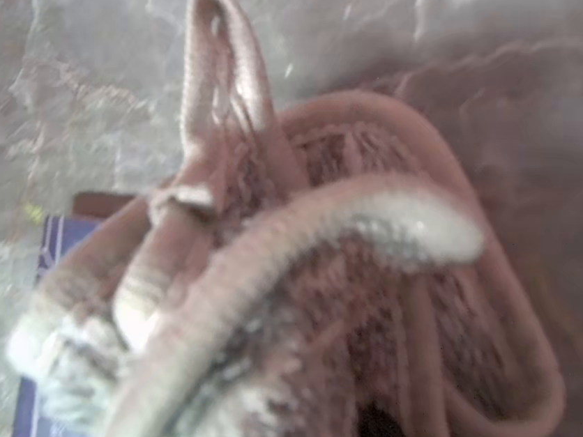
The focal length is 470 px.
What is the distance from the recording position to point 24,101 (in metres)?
0.165

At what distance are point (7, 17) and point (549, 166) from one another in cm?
18.6

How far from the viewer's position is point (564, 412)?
0.097 metres

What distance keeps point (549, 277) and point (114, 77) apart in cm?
13.2

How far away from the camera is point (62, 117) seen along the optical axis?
157mm

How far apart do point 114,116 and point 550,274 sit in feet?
0.417

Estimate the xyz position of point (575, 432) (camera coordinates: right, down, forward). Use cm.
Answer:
(5.6, 3.9, 9.6)

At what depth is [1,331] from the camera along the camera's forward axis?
0.542 feet

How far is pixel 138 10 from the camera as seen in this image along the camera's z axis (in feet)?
0.473

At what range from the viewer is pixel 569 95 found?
0.096 meters

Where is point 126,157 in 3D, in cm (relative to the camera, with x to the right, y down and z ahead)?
(-5.1, -1.8, 14.5)

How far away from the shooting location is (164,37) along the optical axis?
0.459 feet

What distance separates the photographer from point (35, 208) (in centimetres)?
16.0

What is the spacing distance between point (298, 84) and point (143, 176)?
5.5cm

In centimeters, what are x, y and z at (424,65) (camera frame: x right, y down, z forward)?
(3.1, -3.4, 10.8)

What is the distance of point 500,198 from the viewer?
0.333ft
